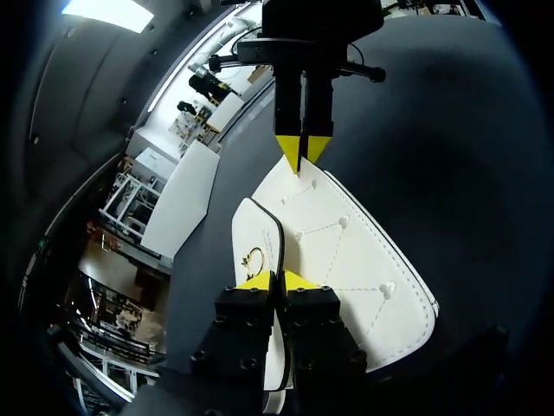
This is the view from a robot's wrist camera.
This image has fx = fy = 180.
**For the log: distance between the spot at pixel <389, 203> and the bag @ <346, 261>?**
0.08 m

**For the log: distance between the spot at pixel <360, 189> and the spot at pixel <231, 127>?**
1.18 m

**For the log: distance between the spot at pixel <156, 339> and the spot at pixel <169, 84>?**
6.29 m

